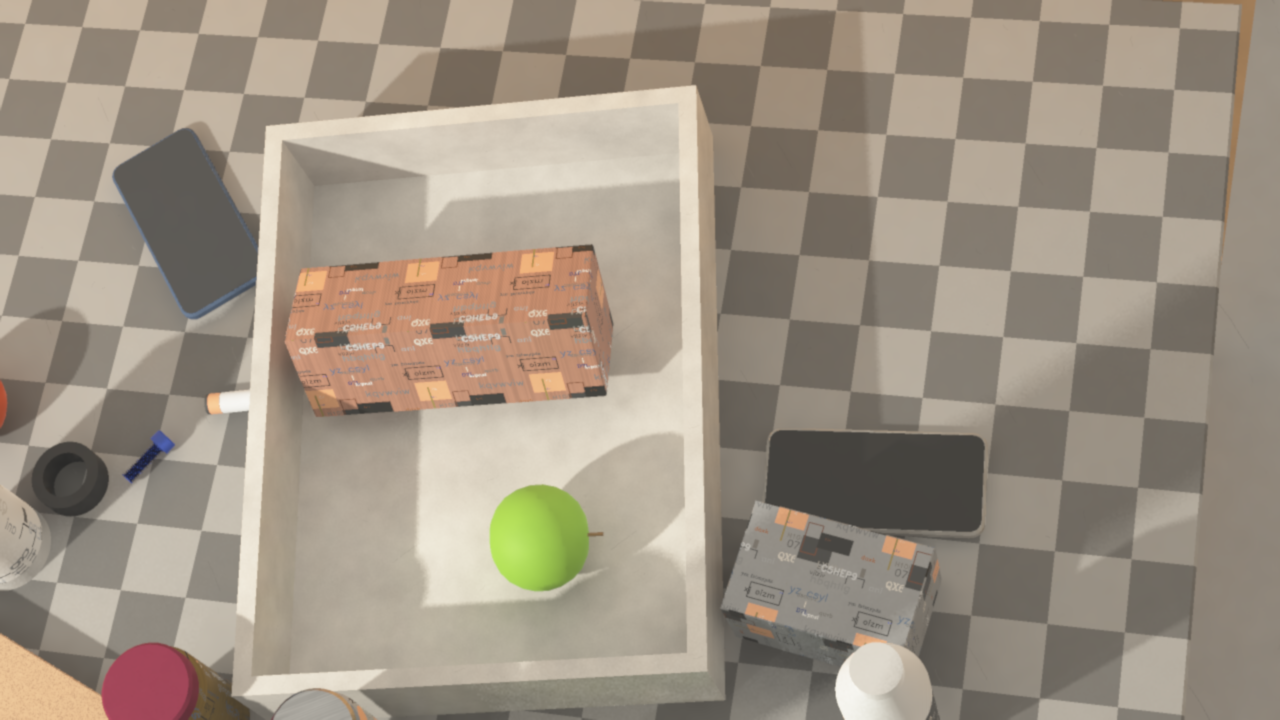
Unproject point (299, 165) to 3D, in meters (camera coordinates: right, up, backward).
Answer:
(-0.239, 0.136, -1.601)

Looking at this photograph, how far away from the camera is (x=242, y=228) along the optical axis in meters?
1.624

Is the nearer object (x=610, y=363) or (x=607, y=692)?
(x=607, y=692)

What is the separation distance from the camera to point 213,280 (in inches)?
63.47

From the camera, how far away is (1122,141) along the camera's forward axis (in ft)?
5.035

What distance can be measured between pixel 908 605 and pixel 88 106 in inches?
29.03

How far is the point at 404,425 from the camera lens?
5.084 ft

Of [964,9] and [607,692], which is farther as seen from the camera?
[964,9]

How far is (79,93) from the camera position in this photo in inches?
66.99

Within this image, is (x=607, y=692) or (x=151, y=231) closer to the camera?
(x=607, y=692)

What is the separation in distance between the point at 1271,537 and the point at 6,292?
119.7cm

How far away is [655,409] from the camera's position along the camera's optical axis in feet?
4.989

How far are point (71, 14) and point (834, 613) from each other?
2.532ft

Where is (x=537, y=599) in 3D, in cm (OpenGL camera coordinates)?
(-6.7, -15.6, -148.6)

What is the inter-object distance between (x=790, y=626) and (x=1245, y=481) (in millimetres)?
948

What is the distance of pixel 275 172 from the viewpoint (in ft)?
5.110

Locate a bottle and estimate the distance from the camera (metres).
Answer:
(885, 685), 1.267 metres

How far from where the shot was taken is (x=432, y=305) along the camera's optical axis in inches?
58.35
